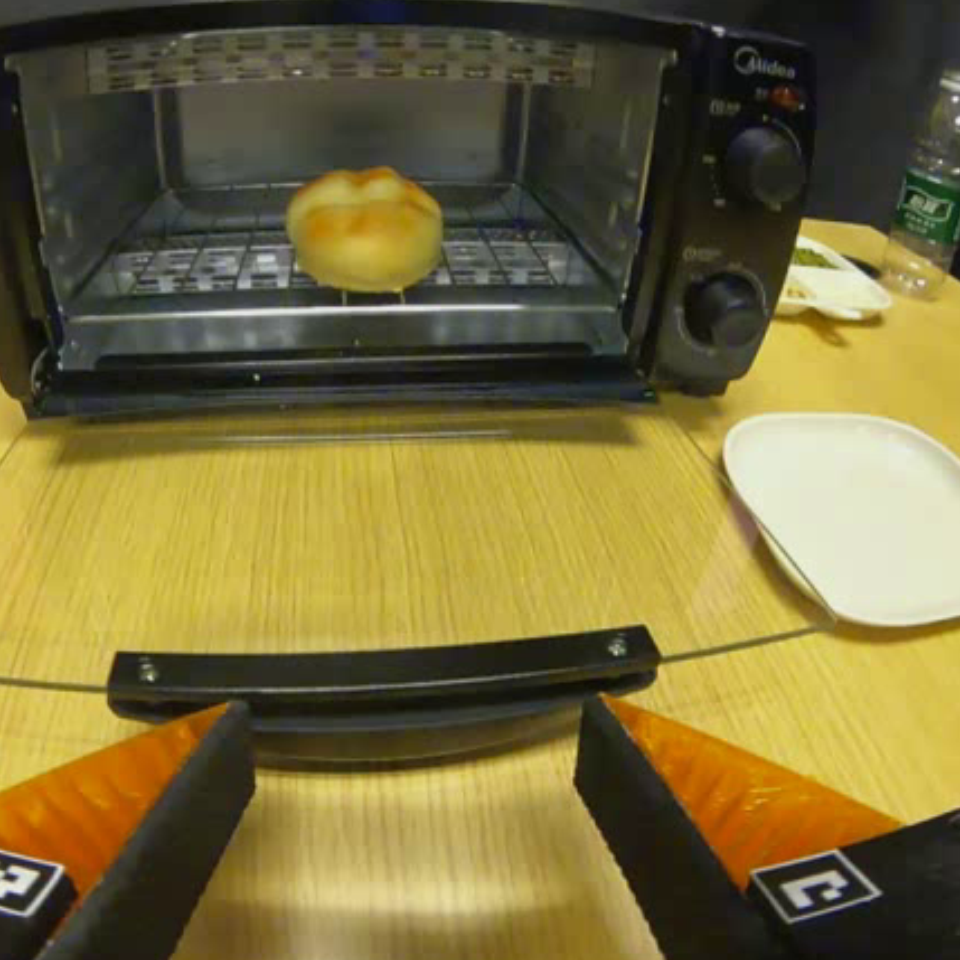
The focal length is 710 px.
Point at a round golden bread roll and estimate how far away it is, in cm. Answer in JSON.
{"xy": [365, 229], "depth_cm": 27.5}
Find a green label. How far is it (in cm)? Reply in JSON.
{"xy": [932, 184], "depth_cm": 39.8}
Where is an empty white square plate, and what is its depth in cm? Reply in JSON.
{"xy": [882, 518], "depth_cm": 24.4}
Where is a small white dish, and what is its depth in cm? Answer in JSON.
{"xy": [833, 278], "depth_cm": 42.2}
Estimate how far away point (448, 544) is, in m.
0.239
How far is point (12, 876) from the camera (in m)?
0.062
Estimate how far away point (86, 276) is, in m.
0.296
